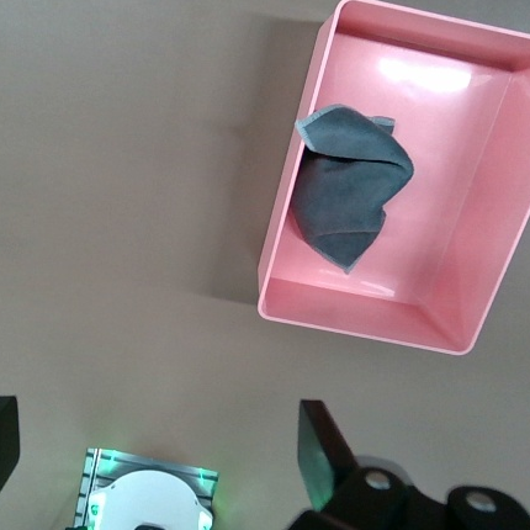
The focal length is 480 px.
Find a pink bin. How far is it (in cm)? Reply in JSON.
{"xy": [480, 97], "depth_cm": 52.9}
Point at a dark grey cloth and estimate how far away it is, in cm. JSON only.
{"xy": [356, 167], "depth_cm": 47.8}
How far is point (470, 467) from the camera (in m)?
0.68
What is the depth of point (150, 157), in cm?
55.7
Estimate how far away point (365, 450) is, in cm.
67.5
